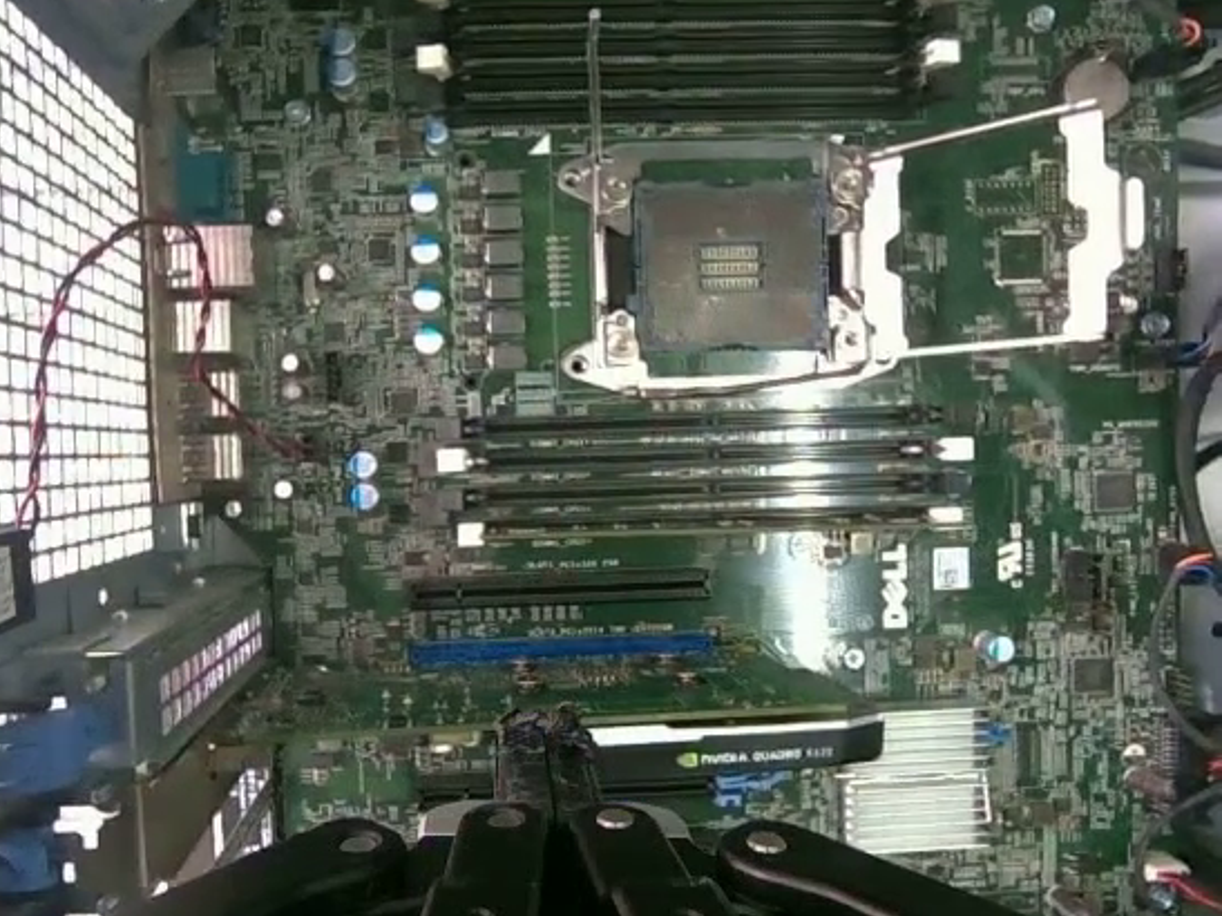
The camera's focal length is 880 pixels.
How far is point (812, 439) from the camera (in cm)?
26.7
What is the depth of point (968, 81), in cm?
26.6
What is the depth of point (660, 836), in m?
0.10
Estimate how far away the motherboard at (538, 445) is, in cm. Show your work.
Actual span ≈ 29.9 cm
Edge pixels: (186, 445), (1169, 445)
Apparent span = 1169 − 186 = 983 px
Depth = focal length × actual span ÷ apparent span = 880 × 29.9 ÷ 983 = 26.8 cm
